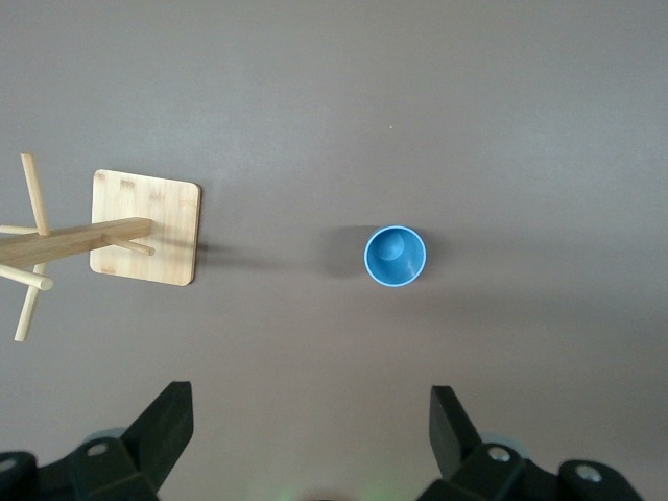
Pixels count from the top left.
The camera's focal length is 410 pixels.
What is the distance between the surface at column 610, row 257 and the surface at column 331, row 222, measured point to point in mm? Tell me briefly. Around 434 millimeters.
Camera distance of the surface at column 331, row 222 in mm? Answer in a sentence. The depth is 621 millimeters.
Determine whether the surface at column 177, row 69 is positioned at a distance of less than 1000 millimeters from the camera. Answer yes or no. Yes
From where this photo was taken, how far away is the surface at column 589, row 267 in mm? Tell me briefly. 623 millimeters or so.
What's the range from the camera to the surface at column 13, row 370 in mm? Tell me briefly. Depth: 671 millimeters.
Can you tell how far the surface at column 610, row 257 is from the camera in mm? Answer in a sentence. Its depth is about 620 millimeters.
